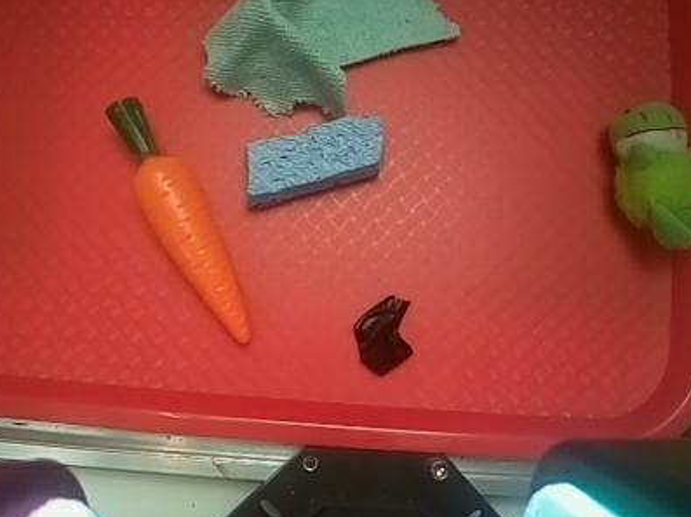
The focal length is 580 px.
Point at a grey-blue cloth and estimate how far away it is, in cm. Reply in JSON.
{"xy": [322, 16], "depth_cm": 29.3}
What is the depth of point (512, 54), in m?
0.294
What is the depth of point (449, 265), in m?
0.286
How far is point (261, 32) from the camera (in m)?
0.268
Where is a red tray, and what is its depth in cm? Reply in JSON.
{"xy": [26, 378], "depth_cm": 28.2}
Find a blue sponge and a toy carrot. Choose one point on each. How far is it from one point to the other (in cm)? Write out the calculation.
Blue sponge: pixel (314, 161), depth ≈ 27.0 cm
Toy carrot: pixel (188, 227), depth ≈ 27.3 cm
Difference in the image plane ≈ 6.7 cm
Depth difference = 27.3 − 27.0 = 0.3 cm
Straight-line distance = √(difference in the image plane² + depth difference²) = √(6.7² + 0.3²) = 6.7 cm
